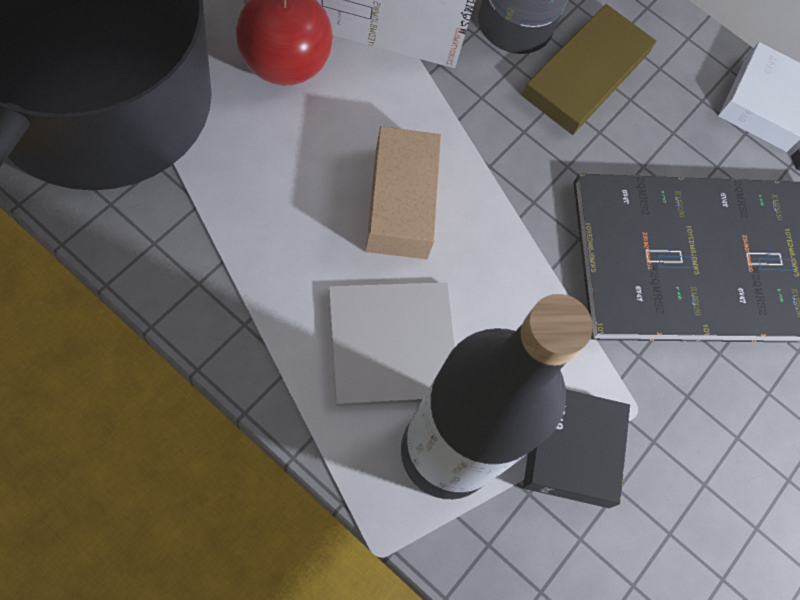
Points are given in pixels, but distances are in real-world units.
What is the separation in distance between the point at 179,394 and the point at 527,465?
0.92 metres

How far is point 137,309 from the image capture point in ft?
2.26

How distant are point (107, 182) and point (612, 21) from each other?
495mm

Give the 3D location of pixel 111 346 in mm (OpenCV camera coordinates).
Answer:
(-497, 80, 1473)

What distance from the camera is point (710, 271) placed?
74.4 cm

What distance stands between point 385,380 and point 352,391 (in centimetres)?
2.8

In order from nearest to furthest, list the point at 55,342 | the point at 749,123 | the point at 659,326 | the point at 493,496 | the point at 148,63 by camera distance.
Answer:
the point at 493,496 < the point at 659,326 < the point at 148,63 < the point at 749,123 < the point at 55,342

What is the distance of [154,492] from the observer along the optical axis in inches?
54.93

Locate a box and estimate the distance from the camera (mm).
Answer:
(588, 69), 804 mm

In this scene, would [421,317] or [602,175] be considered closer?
[421,317]

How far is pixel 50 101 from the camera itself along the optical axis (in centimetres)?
74.0

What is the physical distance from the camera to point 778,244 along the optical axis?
0.76 m

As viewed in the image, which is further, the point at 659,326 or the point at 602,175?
the point at 602,175

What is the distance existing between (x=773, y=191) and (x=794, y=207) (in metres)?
0.02

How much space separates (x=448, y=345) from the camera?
0.70 metres

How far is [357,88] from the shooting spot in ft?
2.58

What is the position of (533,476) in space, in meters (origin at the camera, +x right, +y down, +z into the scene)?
(0.102, 0.134, 0.651)

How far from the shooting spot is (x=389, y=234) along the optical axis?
69.6cm
